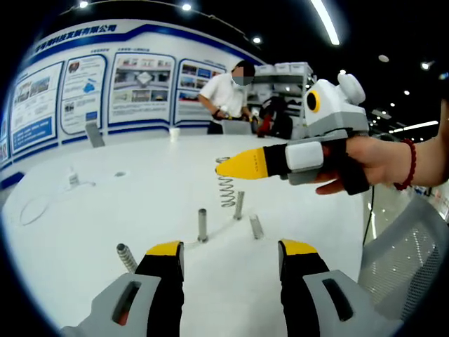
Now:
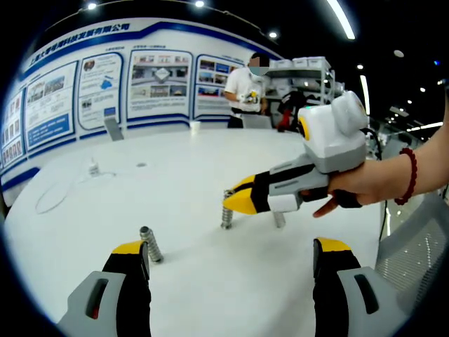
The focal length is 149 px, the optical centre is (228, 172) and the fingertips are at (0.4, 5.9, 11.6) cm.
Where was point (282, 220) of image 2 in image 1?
[260, 231]
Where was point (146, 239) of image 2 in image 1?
[125, 255]
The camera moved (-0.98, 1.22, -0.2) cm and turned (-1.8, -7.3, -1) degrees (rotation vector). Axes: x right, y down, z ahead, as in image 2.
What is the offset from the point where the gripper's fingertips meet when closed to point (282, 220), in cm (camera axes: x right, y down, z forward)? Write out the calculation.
Match in image 1: (260, 231)
Lens distortion: small
Corrected for the turn = (260, 231) rotated by (1.8, 7.3, 1) degrees = (279, 228)
Disparity in y = 228 - 220 = 8 px, too small to triangulate
Depth by eye ~ 22.9 cm
Right of the camera ~ 9.2 cm
Down from the camera ~ 8.1 cm
From the fingertips = (right, down, depth) - fingertips = (9.2, 8.1, 22.9) - (0.4, 5.9, 11.6) = (8.8, 2.2, 11.3) cm
Between the fingers? no
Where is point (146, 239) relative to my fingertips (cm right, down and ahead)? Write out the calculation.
Match in image 1: (125, 255)
Lens distortion: too large to triangulate
Depth by eye ~ 13.0 cm
Right of the camera ~ -8.7 cm
Down from the camera ~ 7.1 cm
From the fingertips = (right, down, depth) - fingertips = (-8.7, 7.1, 13.0) - (0.4, 5.9, 11.6) = (-9.1, 1.2, 1.4) cm
Between the fingers? no
